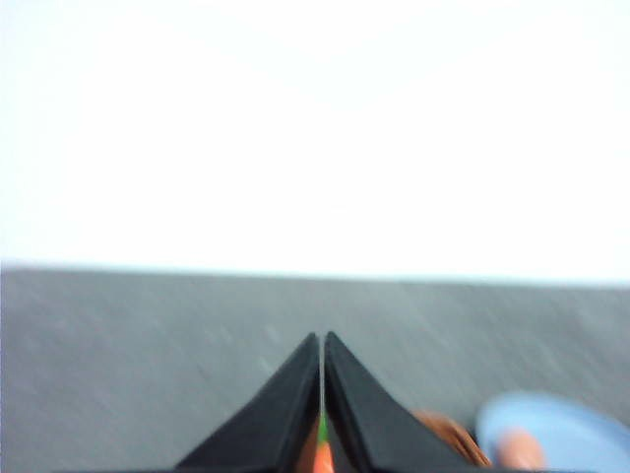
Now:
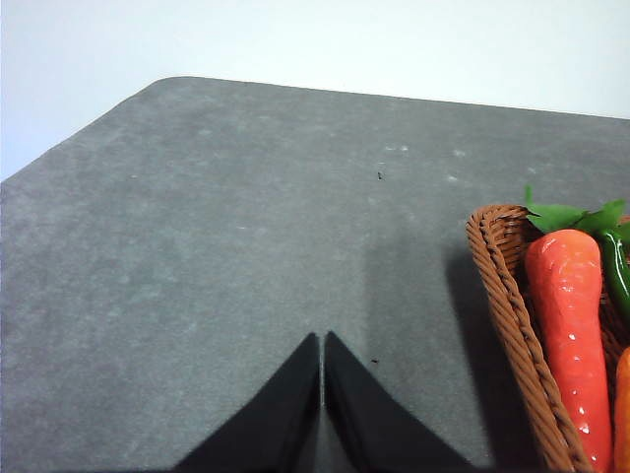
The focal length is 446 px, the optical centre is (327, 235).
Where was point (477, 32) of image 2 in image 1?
[279, 217]
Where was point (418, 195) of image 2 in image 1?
[230, 384]
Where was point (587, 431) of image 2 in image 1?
out of view
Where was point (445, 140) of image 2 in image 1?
[258, 315]
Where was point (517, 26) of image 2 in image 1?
[309, 212]
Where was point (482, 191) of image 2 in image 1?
hidden
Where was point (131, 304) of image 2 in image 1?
out of view
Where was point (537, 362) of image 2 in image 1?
out of view
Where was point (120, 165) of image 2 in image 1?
out of view
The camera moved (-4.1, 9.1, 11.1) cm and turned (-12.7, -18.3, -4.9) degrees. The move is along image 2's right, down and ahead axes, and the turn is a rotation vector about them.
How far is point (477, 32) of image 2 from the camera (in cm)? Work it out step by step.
Match in image 1: (279, 217)
Lens distortion: small
Without the rotation = (279, 217) rotated by (12.7, 18.3, 4.9) degrees = (431, 115)
Shift in y = 115 - 32 = 83 px
Pixels from centre = 115 - 235 = -120 px
Depth = (focal length * move down - pixels from centre * move ahead) / shift = (446 * 9.1 - (-120) * 11.1) / 83 = (4058.6 - (-1332)) / 83 = 5390.6 / 83 = 64.9 cm
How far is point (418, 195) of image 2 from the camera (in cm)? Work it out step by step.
Match in image 1: (230, 384)
Lens distortion: small
Without the rotation = (230, 384) rotated by (12.7, 18.3, 4.9) degrees = (368, 275)
Shift in y = 275 - 195 = 80 px
Pixels from centre = 275 - 235 = 40 px
Depth = (focal length * move down - pixels from centre * move ahead) / shift = (446 * 9.1 - 40 * 11.1) / 80 = (4058.6 - 444) / 80 = 3614.6 / 80 = 45.2 cm
